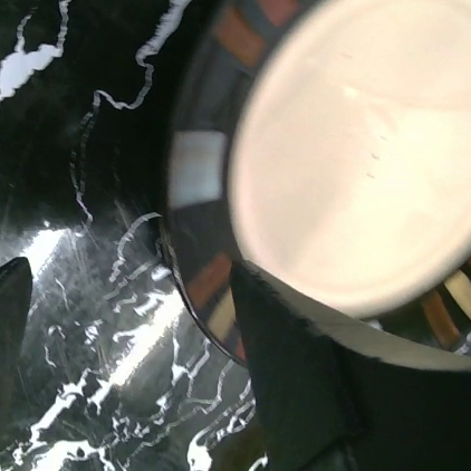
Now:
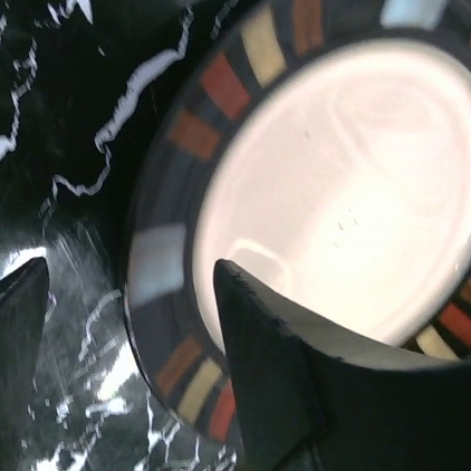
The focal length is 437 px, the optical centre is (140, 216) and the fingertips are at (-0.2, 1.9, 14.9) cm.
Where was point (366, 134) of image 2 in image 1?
[409, 53]
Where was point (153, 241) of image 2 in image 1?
[193, 145]
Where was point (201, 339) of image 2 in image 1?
[232, 258]
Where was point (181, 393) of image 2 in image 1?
[210, 307]
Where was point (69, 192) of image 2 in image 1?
[110, 106]
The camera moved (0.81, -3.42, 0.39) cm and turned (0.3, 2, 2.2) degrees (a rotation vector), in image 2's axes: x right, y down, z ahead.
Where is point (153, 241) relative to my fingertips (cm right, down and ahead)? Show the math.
In image 1: (193, 145)
Lens distortion: small
Corrected for the turn = (193, 145) rotated by (-0.3, -2, -2.2) degrees = (175, 146)
Disparity in y = 146 - 241 = -95 px
Pixels from centre = 146 - 216 = -70 px
Depth = (focal length · move down - pixels from centre · move ahead) / disparity = (437 · (-3.42) - (-70) · 0.39) / (-95) = (-1494.54 - (-27.3)) / (-95) = -1467.24 / (-95) = 15.4 cm
Right of the camera = (x - centre x) · depth / focal length = (153 - 140) · 15.4 / 437 = 0.5 cm
Down from the camera = (y - centre y) · depth / focal length = (241 - 216) · 15.4 / 437 = 0.9 cm
Offset = (right, down, depth) - fingertips = (0.5, 0.9, 15.4) - (-0.2, 1.9, 14.9) = (0.7, -1.0, 0.5) cm
Between the fingers? maybe
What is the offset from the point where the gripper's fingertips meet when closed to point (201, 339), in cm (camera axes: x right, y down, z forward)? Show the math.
In image 1: (232, 258)
Lens distortion: small
Corrected for the turn = (232, 258) rotated by (-0.3, -2, -2.2) degrees = (218, 257)
Disparity in y = 257 - 339 = -82 px
Pixels from centre = 257 - 216 = 41 px
Depth = (focal length · move down - pixels from centre · move ahead) / disparity = (437 · (-3.42) - 41 · 0.39) / (-82) = (-1494.54 - 15.99) / (-82) = -1510.53 / (-82) = 18.4 cm
Right of the camera = (x - centre x) · depth / focal length = (201 - 140) · 18.4 / 437 = 2.6 cm
Down from the camera = (y - centre y) · depth / focal length = (339 - 216) · 18.4 / 437 = 5.2 cm
Offset = (right, down, depth) - fingertips = (2.6, 5.2, 18.4) - (-0.2, 1.9, 14.9) = (2.8, 3.3, 3.5) cm
Between the fingers? no
